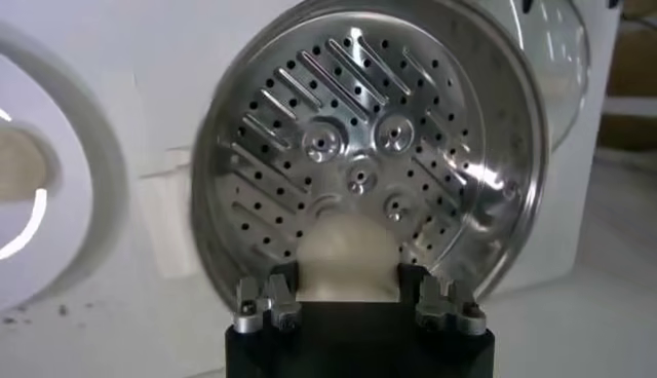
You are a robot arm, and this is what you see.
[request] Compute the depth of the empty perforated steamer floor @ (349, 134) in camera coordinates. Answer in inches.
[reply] 12.1in
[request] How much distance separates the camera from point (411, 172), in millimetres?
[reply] 336mm
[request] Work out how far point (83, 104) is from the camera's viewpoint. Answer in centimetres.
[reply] 36.7cm
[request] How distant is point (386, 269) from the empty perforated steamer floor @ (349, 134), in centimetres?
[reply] 13.4cm
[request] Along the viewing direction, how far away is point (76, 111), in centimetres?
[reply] 36.7cm
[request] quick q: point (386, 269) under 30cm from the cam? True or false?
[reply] True
